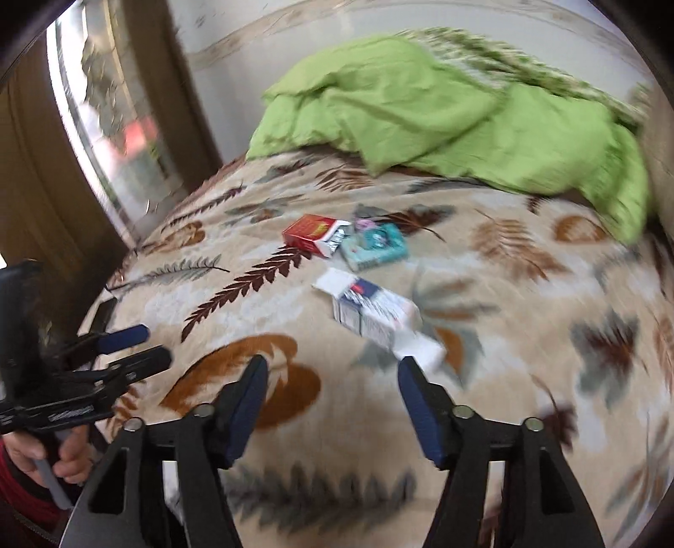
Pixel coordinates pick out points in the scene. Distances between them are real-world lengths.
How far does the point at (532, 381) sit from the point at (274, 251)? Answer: Roughly 36.4 cm
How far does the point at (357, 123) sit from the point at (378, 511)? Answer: Roughly 58.8 cm
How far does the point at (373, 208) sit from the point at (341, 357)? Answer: Roughly 26.3 cm
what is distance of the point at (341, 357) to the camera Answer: Roughly 24.4 cm
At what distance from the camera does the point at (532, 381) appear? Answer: Roughly 17.8 cm
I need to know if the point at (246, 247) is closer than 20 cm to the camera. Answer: Nope
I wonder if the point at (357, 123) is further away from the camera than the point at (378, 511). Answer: Yep
